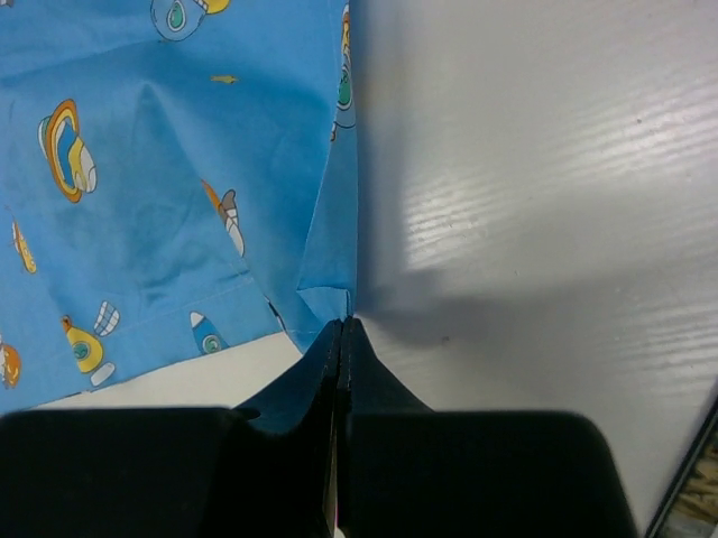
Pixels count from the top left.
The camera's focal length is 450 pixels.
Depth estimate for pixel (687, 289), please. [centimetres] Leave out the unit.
13.5

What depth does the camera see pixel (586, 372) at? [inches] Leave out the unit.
6.0

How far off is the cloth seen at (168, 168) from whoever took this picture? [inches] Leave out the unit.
8.1

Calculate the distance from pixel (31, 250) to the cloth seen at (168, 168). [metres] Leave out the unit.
0.126

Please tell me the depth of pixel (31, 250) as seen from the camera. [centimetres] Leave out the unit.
26.2

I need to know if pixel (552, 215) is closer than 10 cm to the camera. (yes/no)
no

